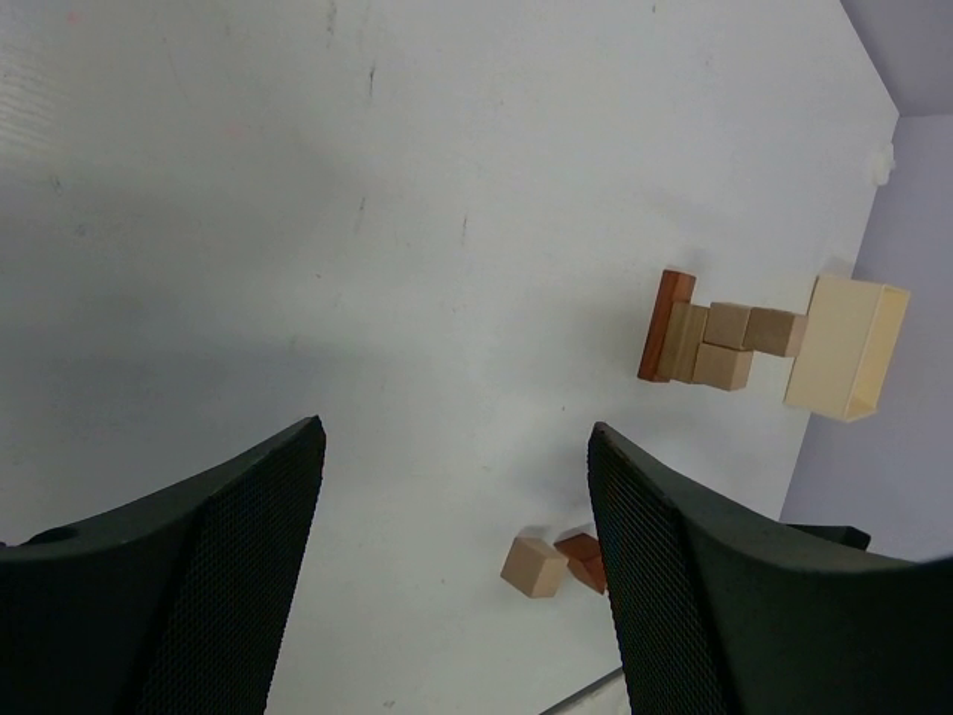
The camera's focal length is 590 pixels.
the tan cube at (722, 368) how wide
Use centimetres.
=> 2.8cm.
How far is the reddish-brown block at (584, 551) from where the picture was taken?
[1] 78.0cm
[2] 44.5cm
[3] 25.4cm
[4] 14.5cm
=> 2
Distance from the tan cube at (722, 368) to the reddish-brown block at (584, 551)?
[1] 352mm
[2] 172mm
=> 2
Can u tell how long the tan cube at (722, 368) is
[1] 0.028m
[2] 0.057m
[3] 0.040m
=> 3
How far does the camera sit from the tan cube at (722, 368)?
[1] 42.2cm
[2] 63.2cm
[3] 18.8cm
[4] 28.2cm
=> 1
